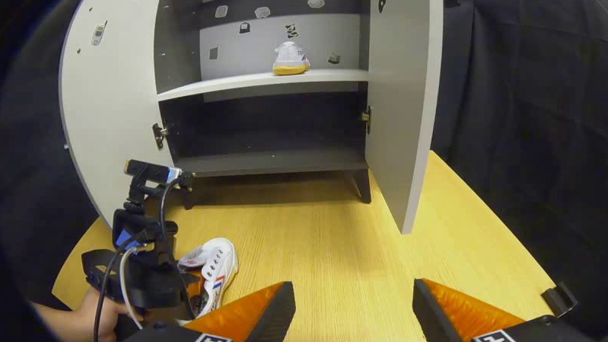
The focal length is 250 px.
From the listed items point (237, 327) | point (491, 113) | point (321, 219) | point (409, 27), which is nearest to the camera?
point (237, 327)

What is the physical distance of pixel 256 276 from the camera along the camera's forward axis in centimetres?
39.1

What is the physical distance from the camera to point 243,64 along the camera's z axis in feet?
2.170

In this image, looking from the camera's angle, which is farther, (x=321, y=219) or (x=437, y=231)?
(x=321, y=219)

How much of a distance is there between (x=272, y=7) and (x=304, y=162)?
21.40 inches

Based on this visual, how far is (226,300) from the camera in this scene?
34.1 centimetres

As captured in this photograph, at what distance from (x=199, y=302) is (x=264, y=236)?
235 millimetres

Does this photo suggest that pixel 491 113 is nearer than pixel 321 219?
No

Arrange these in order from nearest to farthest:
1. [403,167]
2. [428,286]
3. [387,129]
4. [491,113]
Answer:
1. [428,286]
2. [403,167]
3. [387,129]
4. [491,113]

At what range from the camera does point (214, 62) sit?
2.157ft

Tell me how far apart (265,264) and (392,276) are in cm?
22.9

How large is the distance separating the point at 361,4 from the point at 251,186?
659 mm

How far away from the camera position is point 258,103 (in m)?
0.731

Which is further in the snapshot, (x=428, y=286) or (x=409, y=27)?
(x=409, y=27)

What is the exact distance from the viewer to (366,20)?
1.550ft

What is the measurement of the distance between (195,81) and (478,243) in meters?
0.881

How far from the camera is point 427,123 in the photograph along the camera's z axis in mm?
210

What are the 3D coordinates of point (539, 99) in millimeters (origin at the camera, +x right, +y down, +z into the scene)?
(798, -305, 501)

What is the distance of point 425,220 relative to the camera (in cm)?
47.7

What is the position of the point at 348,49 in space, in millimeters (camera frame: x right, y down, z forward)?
(111, -406, 618)

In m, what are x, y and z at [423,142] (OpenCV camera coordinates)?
(0.119, -0.033, 0.221)

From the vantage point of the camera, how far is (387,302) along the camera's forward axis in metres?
0.310

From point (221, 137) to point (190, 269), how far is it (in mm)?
495
